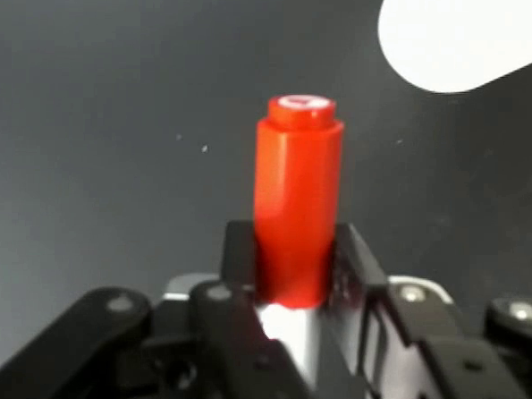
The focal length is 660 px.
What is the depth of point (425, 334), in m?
0.115
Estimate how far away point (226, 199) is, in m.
0.292
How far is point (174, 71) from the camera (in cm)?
30.1
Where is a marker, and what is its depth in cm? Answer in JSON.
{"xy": [298, 131], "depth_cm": 14.9}
